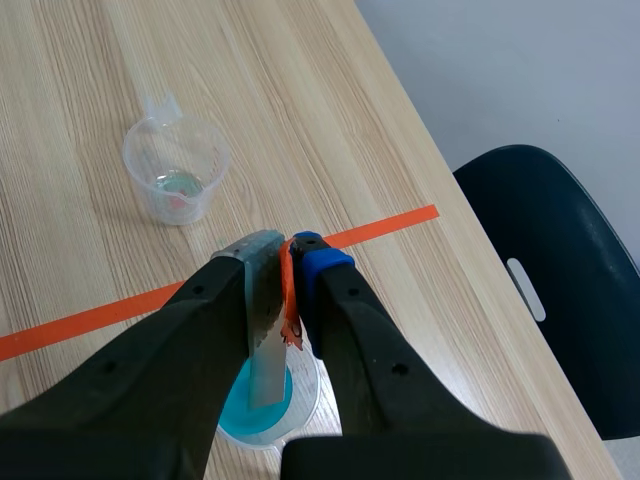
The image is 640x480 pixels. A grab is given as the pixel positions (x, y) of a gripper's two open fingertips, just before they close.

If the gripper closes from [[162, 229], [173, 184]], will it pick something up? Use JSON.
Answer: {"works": true}

